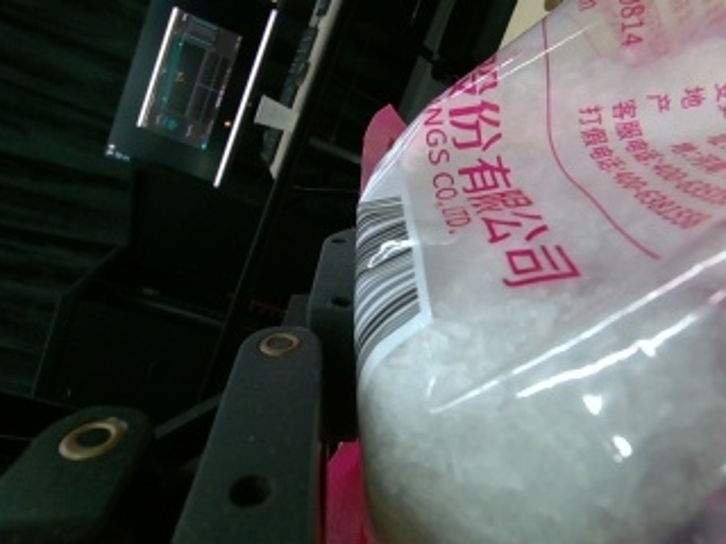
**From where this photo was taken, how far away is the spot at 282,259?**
6.4 feet, roughly.

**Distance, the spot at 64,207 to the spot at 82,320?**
They're about 2.5 feet apart.

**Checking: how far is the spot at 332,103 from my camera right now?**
I'd estimate 6.1 feet.

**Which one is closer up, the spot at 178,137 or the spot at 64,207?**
Going with the spot at 178,137.

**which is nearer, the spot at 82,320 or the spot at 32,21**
I'd say the spot at 82,320.

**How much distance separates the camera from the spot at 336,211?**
6.5 feet or so.

